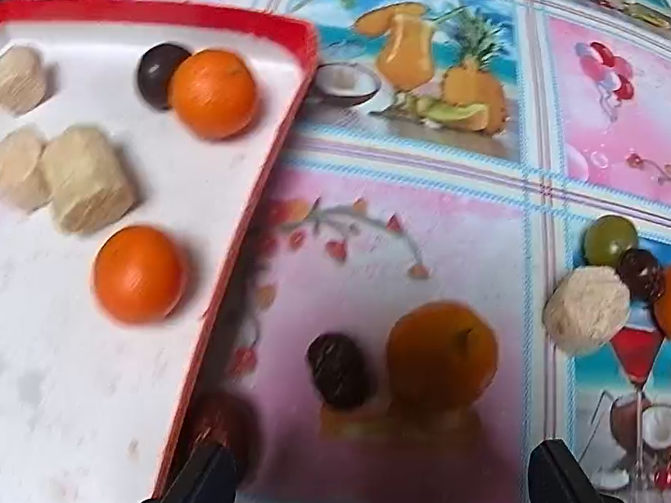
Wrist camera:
**Question:** Pushing the green grape at <612, 235> away from the dark wrinkled oval fruit at <335, 360>: right or left, camera view? Format: JSON
**Answer:** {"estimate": "right"}

**Question:** From the camera's view, is it untrue that the green grape at <612, 235> is not to the right of the dark wrinkled oval fruit at <335, 360>? Format: JSON
**Answer:** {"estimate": "yes"}

**Question:** Working up from the photo's lower edge, would the dark wrinkled oval fruit at <335, 360> be met later than the green grape at <612, 235>? Format: JSON
**Answer:** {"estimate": "no"}

**Question:** A scanner reads this picture one horizontal line at a time, beginning with the bottom line. Which of the dark wrinkled oval fruit at <335, 360> or the green grape at <612, 235> does it reach first? Format: JSON
**Answer:** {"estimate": "the dark wrinkled oval fruit"}

